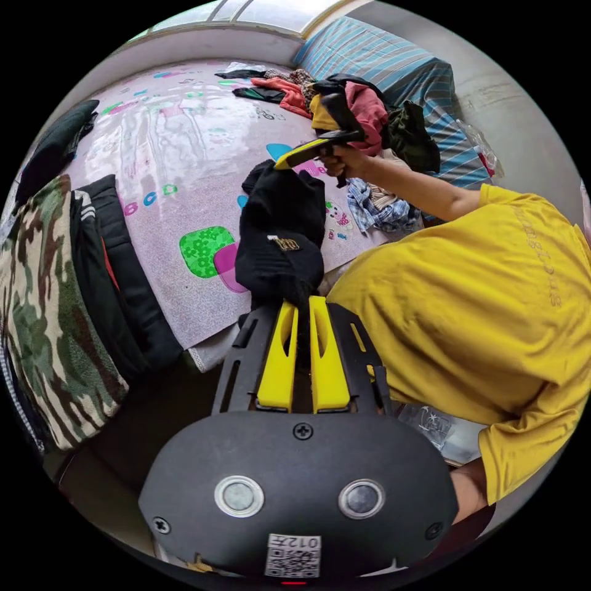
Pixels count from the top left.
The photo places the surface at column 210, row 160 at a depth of 37.2 cm.
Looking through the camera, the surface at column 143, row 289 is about 27.7 cm away.
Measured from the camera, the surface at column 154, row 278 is 29.8 cm away.
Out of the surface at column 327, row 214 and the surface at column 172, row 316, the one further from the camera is the surface at column 327, row 214.
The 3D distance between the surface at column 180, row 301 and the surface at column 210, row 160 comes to 41.8 cm.
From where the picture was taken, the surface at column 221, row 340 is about 35.5 cm away.
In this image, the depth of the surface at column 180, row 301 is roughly 31.8 cm.
